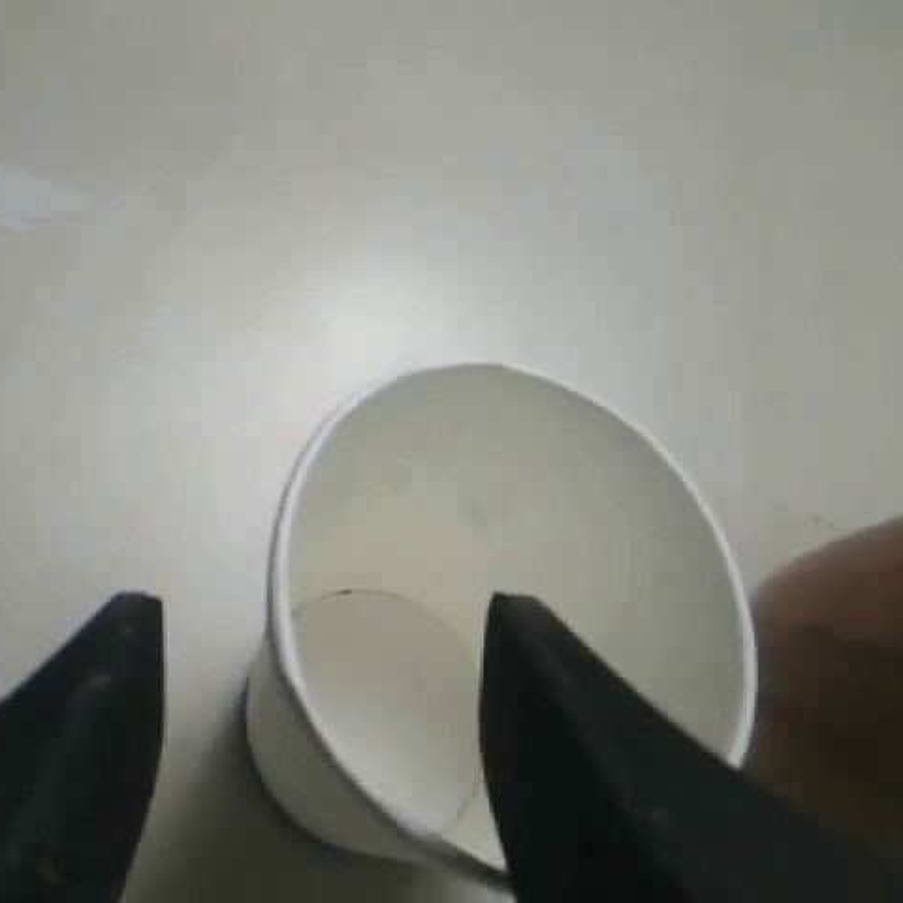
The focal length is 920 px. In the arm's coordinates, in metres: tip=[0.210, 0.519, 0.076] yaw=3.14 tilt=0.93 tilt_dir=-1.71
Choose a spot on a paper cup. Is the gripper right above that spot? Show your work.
Paper cup: pixel (454, 508)
Spot straight below the gripper: (254, 771)
Error right in the picture ≈ 0.032 m
Error up in the picture ≈ 0.042 m
Picture right, in the arm's axes = (cos(yaw), sin(yaw)) = (cos(3.14), sin(3.14)) = (-1.000, 0.002)
Picture up, in the arm's axes = (-sin(yaw), cos(yaw)) = (-0.002, -1.000)
Move = error right · picture right + error up · picture up = 0.032 · (-1.000, 0.002) + 0.042 · (-0.002, -1.000) = (-0.032, -0.042) m
Target = tip + move = (0.210, 0.519) + (-0.032, -0.042) = (0.178, 0.477) m
Distance to move = √((-0.032)² + (-0.042)²) = 0.053 m
Lined up (within 0.02 m)? 0.053 ≥ 0.02, so no
